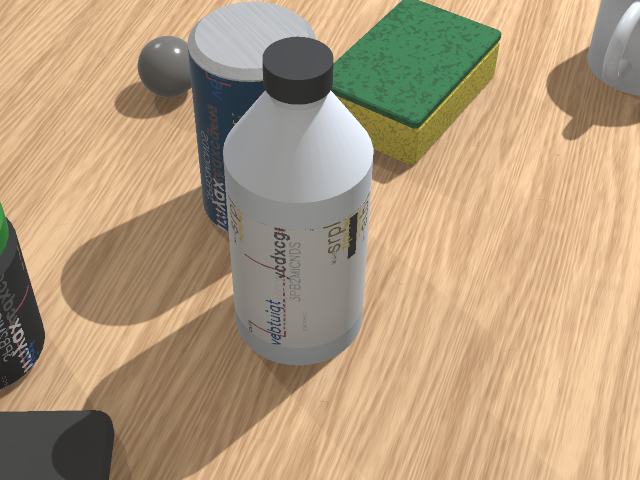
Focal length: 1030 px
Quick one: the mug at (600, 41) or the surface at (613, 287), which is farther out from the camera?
the mug at (600, 41)
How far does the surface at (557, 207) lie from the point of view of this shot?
616 millimeters
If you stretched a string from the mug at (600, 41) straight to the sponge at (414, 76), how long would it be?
140 millimeters
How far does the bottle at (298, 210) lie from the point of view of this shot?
450 millimeters
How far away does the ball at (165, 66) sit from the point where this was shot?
652 millimeters
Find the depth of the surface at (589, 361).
538 millimeters
